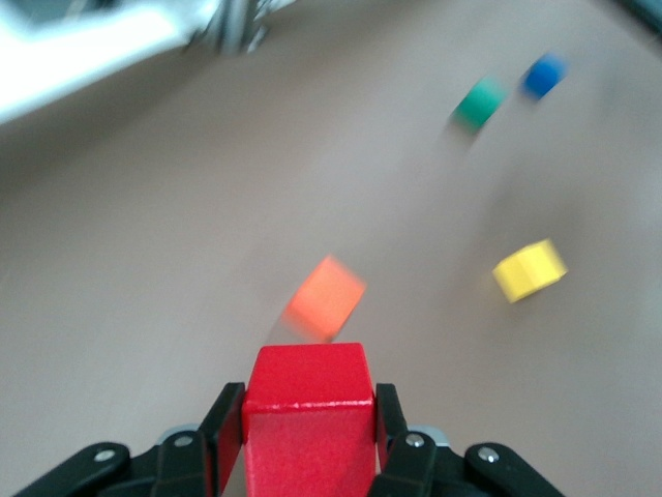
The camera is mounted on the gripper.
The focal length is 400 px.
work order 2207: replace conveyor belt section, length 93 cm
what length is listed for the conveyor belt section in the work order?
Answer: the listed length is 93 cm.
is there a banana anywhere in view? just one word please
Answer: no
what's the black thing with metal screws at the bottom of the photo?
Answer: a robot gripper
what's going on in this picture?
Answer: a black gripper holds a red block above a grey surface with a few other colourful blocks scattered on it.
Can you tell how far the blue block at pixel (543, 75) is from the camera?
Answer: About 740 mm.
